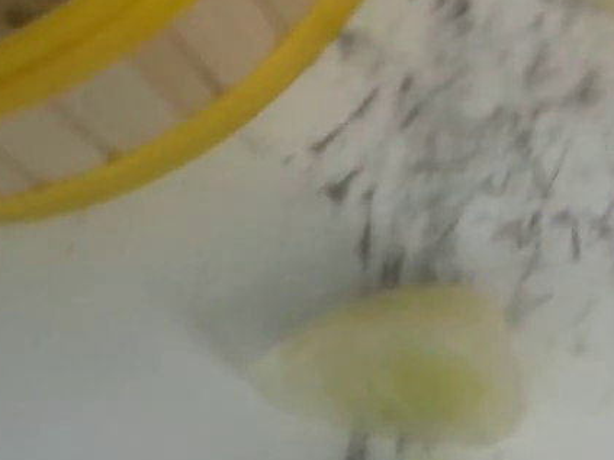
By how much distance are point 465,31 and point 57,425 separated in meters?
0.129

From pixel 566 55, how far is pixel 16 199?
0.127 metres

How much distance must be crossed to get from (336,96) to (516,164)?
0.045 m

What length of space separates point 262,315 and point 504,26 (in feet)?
0.272

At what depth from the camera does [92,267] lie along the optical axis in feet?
1.023

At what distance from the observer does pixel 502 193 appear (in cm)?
28.9

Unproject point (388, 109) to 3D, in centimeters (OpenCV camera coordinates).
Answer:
(1.8, -2.7, 30.3)

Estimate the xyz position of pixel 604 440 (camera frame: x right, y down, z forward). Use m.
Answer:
(0.060, 0.043, 0.268)

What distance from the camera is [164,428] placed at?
29.5 centimetres

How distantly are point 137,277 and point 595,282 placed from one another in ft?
0.341

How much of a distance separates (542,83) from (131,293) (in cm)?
10.3

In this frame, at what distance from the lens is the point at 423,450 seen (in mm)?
278

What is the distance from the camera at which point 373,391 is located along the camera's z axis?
0.882 feet

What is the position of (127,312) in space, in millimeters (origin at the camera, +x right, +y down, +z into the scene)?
(-42, 19, 306)

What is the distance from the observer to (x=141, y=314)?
30.5 centimetres

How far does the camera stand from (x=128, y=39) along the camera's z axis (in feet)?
0.857

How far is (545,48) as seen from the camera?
29.7cm

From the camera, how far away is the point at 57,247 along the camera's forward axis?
0.316 metres
